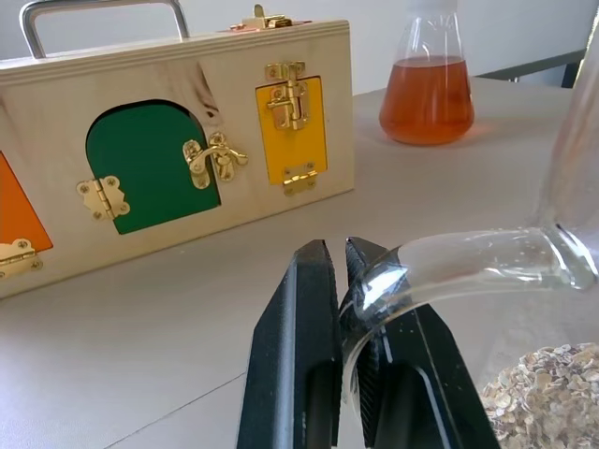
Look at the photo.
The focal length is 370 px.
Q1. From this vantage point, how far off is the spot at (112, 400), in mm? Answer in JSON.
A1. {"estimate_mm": 159}

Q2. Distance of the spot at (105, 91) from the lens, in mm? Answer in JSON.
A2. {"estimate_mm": 201}

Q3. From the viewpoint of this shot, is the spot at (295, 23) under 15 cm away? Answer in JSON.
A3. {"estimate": false}

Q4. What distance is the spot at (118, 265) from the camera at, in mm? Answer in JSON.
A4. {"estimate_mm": 247}

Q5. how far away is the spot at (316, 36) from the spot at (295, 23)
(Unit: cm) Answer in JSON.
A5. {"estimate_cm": 1.6}

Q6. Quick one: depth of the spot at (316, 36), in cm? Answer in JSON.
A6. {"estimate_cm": 23.5}

